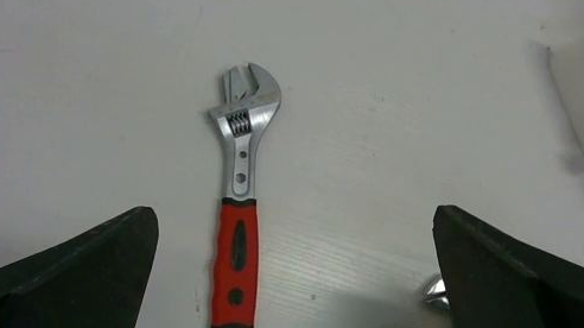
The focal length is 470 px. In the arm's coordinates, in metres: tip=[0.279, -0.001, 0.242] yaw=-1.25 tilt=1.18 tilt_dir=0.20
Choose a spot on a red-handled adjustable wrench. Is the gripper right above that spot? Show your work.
Red-handled adjustable wrench: pixel (239, 242)
Spot straight below the gripper: (219, 262)
Gap right in the picture ≈ 0.015 m
Gap up in the picture ≈ 0.017 m
Picture right, in the arm's axes = (cos(yaw), sin(yaw)) = (cos(-1.25), sin(-1.25)) = (0.315, -0.949)
Picture up, in the arm's axes = (-sin(yaw), cos(yaw)) = (0.949, 0.315)
Move = gap right · picture right + gap up · picture up = 0.015 · (0.315, -0.949) + 0.017 · (0.949, 0.315) = (0.021, -0.009) m
Target = tip + move = (0.279, -0.001) + (0.021, -0.009) = (0.300, -0.010) m
Length of the move = √(0.021² + (-0.009)²) = 0.023 m
Lined up (within 0.02 m)? 0.023 ≥ 0.02, so no
